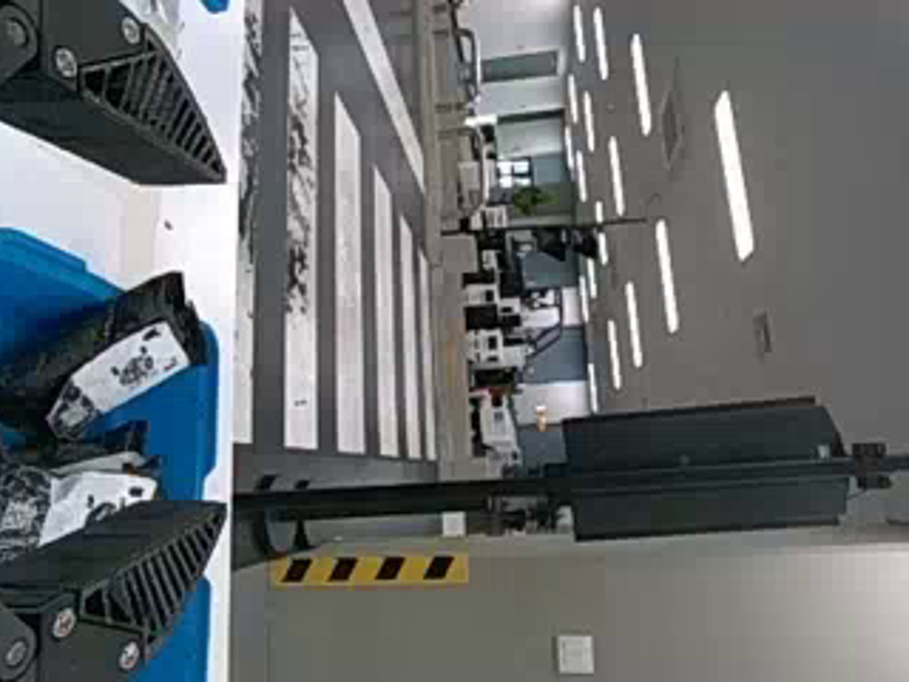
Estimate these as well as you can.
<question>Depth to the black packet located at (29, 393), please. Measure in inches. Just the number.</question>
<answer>14.9</answer>
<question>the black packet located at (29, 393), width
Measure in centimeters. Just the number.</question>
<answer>5.9</answer>
